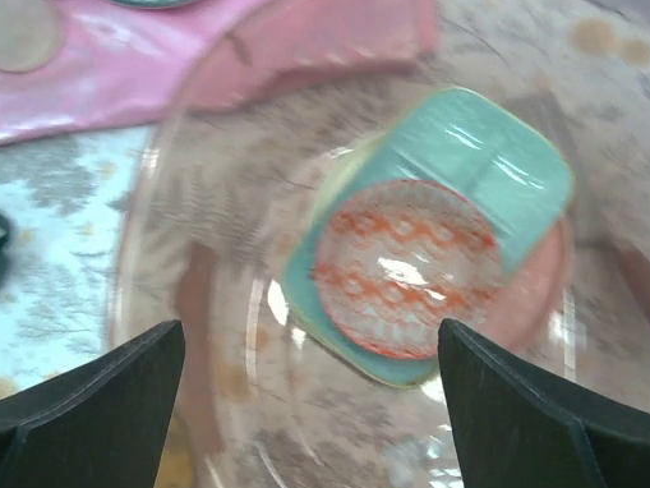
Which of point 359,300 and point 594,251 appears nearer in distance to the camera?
point 359,300

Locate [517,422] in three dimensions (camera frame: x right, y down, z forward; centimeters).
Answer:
(3.5, 3.2, 8.9)

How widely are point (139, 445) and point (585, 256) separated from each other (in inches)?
15.37

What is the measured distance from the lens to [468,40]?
1.533ft

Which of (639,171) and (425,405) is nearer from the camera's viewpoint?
(425,405)

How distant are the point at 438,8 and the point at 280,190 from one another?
228 millimetres

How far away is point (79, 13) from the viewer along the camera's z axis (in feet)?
1.622

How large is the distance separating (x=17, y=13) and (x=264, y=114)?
230mm

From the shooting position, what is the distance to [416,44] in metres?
0.445

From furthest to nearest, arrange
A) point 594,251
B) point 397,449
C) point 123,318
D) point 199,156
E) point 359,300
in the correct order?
1. point 199,156
2. point 594,251
3. point 397,449
4. point 359,300
5. point 123,318

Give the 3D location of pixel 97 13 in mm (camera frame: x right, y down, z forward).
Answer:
(-221, -224, 490)

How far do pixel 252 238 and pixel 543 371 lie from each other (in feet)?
1.141

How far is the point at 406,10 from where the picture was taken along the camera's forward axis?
1.464ft

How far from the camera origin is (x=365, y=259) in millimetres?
367

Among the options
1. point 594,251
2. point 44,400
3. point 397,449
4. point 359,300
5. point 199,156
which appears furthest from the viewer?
point 199,156

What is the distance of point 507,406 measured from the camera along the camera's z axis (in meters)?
0.094

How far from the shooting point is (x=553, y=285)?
0.391 metres

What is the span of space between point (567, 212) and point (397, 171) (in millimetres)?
149

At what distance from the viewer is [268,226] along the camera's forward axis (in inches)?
16.99

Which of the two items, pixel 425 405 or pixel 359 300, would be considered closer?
pixel 359 300

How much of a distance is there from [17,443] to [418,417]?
353 millimetres

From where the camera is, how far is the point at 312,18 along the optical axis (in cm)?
32.0

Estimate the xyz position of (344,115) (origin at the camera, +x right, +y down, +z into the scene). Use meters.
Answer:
(0.017, -0.114, 0.455)
